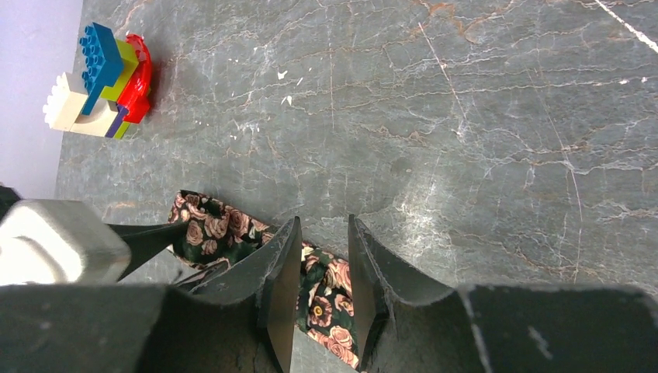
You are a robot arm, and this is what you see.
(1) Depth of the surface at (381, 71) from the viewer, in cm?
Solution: Looks like 23.4 centimeters.
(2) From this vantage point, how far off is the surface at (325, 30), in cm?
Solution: Its depth is about 26.4 centimeters.
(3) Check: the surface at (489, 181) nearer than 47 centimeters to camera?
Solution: yes
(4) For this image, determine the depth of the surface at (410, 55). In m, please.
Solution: That's 0.223 meters.
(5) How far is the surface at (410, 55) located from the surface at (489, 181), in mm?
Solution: ~97 millimeters
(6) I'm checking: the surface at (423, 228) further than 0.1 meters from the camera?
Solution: yes
